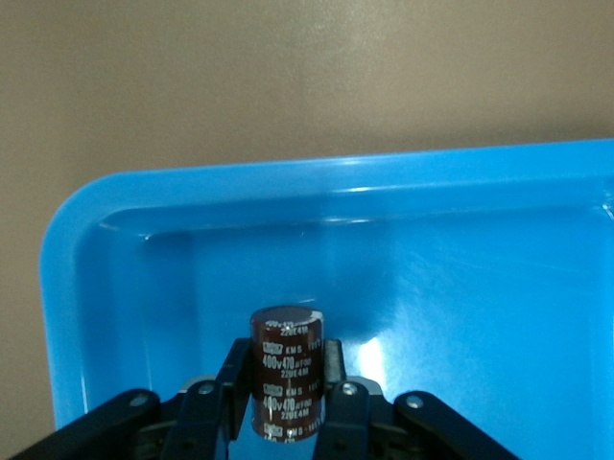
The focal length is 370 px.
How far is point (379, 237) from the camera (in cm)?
16.4
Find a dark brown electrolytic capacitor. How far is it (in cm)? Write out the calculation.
Location: (286, 369)
Endpoints: (287, 306), (287, 442)
Size in the image = 442 - 306 = 136 px
True size ~ 5.0 cm
Distance from the camera = focal length * true size / size in the image = 370 * 5.0 / 136 = 13.6 cm
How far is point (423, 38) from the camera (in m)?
0.162
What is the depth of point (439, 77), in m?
0.163
